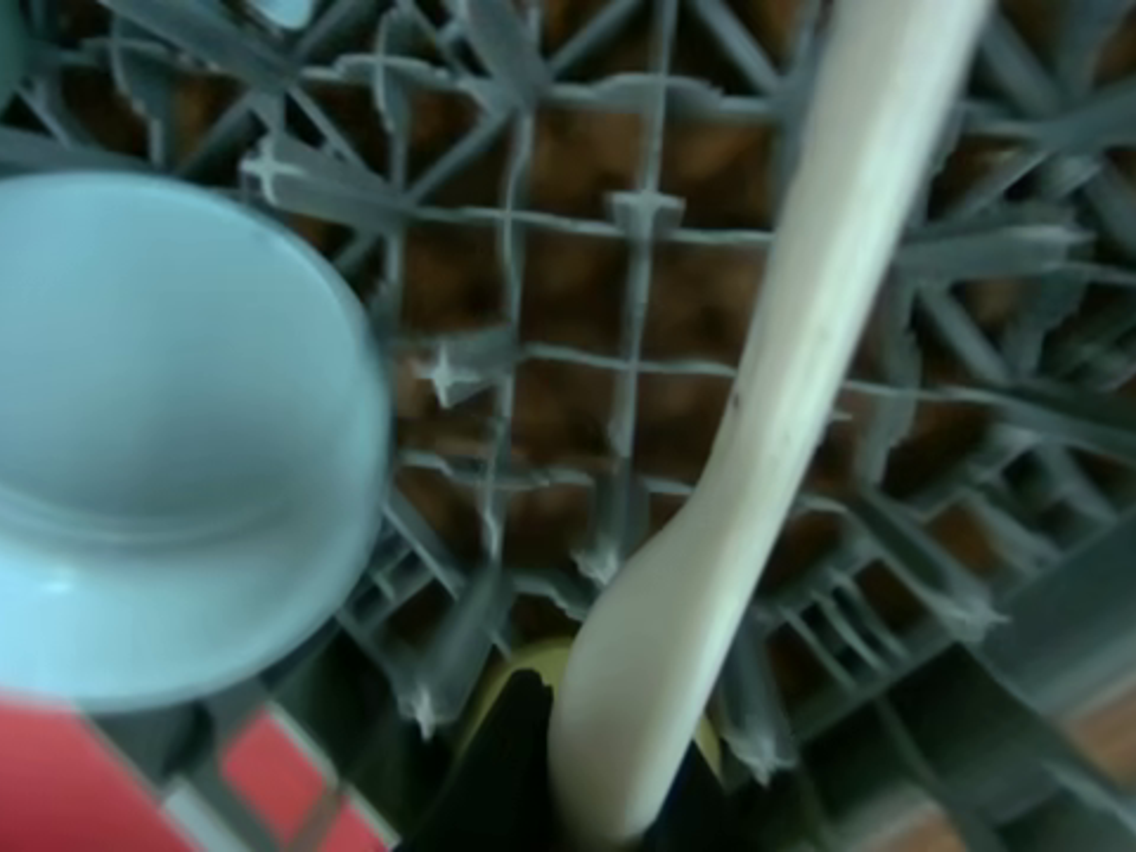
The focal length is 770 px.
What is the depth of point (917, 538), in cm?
18.9
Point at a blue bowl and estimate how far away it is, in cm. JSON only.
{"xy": [93, 427], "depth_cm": 14.1}
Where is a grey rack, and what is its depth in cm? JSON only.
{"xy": [543, 285], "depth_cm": 23.8}
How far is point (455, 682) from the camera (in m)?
0.184
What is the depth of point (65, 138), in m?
0.230
